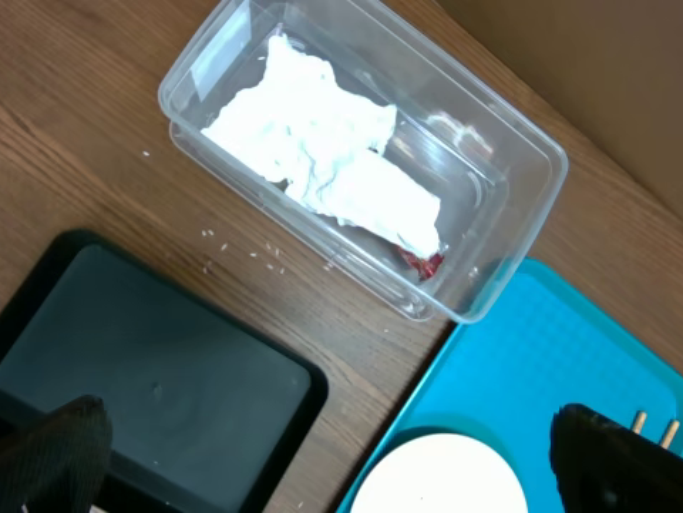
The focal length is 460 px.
1. Quick check: fingertips to the black tray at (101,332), along the approach axis, how far (inches)? Reply in plain English.
10.7 in more.
2. Sideways, where's the black tray compared to the fingertips (inches)? Reply in plain English.
For the black tray: 8.3 in left.
